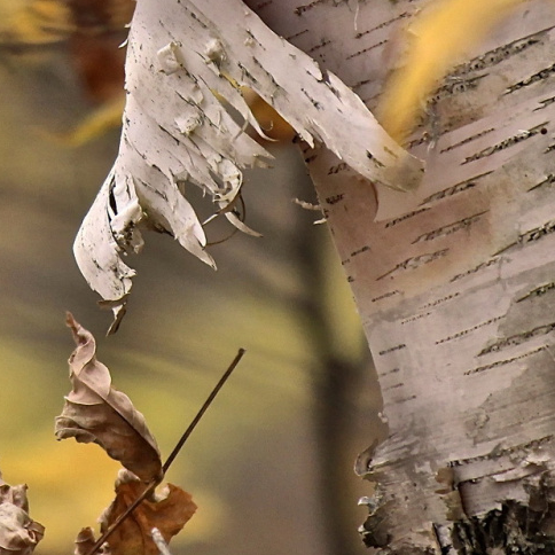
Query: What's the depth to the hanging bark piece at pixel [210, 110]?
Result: 0.429 m
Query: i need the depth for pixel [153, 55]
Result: 0.434 m
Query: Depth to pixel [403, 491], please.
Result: 0.423 m
